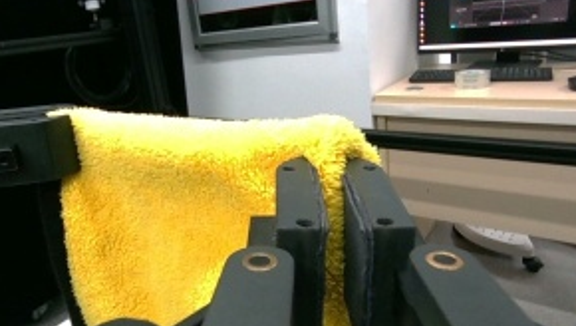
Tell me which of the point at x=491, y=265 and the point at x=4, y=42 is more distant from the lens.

The point at x=491, y=265

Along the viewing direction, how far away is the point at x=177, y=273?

0.5 feet

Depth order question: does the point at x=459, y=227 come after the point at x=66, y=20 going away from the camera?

Yes

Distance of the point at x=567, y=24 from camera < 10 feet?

Yes

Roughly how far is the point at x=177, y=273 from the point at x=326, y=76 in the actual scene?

4.4 feet

